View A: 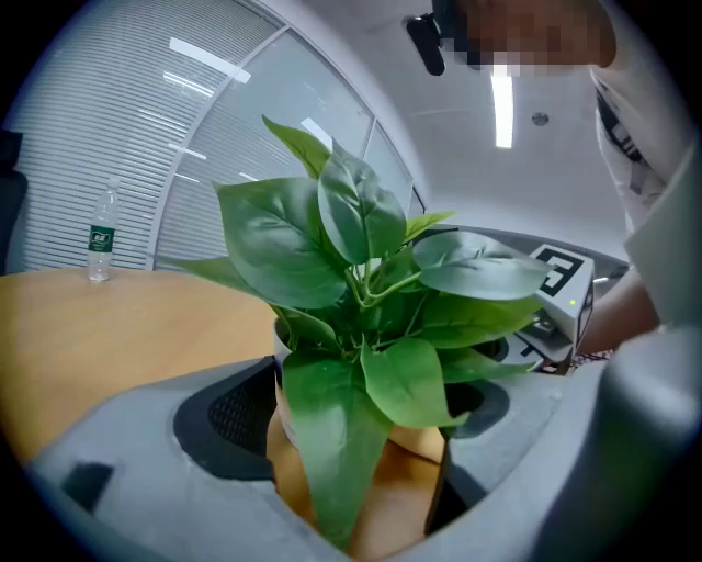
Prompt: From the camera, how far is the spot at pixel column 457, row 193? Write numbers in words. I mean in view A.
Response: Nine feet

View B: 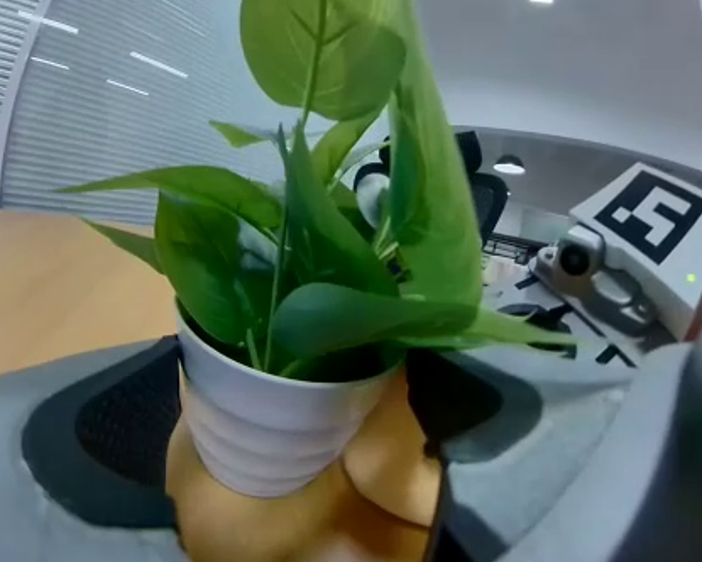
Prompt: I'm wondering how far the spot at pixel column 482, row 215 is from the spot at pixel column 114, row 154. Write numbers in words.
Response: Four feet

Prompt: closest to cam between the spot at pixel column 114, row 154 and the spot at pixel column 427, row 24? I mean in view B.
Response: The spot at pixel column 114, row 154

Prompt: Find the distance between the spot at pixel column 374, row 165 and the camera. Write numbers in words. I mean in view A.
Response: Five feet

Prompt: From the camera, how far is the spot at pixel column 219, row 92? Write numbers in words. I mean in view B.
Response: Two feet

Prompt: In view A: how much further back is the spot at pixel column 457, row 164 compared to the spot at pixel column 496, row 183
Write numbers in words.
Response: One foot

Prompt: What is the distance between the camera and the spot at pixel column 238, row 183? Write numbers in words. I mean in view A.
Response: Two feet

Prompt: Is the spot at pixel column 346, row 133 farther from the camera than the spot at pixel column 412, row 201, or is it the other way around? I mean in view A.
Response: The spot at pixel column 412, row 201

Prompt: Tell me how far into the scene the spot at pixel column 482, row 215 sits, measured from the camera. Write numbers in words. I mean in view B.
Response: Two feet

